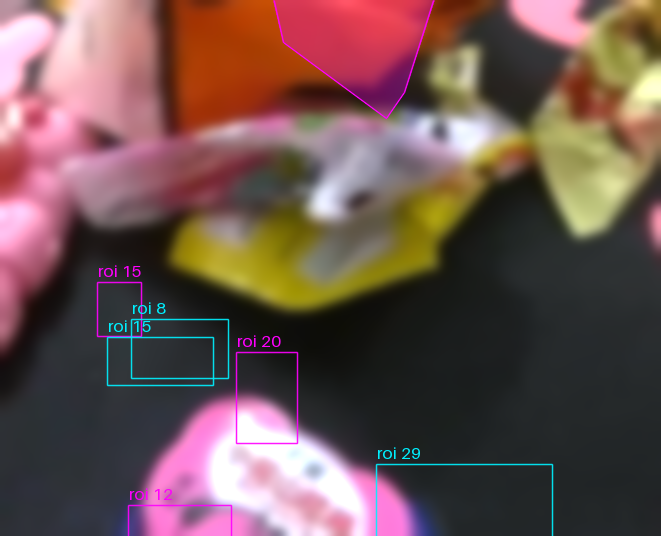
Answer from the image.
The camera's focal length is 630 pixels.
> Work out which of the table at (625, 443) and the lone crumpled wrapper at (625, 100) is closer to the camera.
The table.
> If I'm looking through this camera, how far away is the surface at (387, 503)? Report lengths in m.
Approx. 0.111 m.
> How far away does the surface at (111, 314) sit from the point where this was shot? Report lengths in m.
Approx. 0.165 m.
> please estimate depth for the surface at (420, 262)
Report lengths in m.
Approx. 0.137 m.
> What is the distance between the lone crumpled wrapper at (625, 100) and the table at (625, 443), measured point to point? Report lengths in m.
Approx. 0.120 m.
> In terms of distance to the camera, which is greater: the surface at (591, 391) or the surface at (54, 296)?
The surface at (54, 296).
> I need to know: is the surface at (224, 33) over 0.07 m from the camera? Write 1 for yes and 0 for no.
1
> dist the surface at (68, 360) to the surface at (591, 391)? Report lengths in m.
Approx. 0.135 m.
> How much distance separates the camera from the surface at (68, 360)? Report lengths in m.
Approx. 0.155 m.
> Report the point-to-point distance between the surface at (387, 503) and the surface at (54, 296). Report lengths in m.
Approx. 0.113 m.
